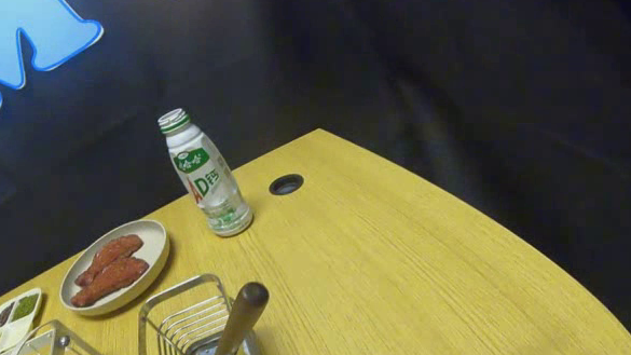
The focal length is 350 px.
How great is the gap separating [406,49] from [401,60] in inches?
1.44

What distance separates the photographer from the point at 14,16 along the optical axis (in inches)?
16.48

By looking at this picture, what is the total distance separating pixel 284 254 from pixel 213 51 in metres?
0.453

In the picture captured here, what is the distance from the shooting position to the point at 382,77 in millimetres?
756

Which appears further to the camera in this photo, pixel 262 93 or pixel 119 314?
pixel 262 93

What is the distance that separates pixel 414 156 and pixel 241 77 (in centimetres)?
43.2

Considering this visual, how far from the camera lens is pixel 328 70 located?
70.6 centimetres

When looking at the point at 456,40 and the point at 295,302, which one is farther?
the point at 456,40

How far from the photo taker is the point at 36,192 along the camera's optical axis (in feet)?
1.726

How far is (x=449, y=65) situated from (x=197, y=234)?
1.910 ft

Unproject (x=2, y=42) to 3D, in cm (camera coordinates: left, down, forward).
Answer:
(52.2, -34.1, 42.4)

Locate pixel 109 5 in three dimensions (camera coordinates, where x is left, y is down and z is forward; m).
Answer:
(0.323, -0.386, 0.498)

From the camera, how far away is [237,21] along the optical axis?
603 millimetres

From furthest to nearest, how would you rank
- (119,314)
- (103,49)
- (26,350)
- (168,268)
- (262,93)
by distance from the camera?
1. (262,93)
2. (103,49)
3. (168,268)
4. (119,314)
5. (26,350)

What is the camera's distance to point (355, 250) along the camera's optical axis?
349mm

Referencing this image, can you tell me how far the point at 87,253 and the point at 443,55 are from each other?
2.550 ft

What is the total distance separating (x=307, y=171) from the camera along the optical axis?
1.835 ft

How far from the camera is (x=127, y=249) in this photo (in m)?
0.473

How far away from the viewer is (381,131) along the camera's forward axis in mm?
796

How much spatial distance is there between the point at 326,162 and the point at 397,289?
31.9cm

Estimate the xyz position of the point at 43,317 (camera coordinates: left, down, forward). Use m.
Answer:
(0.418, 0.243, 0.390)

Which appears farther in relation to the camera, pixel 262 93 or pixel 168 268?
pixel 262 93

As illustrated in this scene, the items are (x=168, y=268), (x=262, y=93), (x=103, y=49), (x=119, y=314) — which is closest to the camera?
(x=119, y=314)
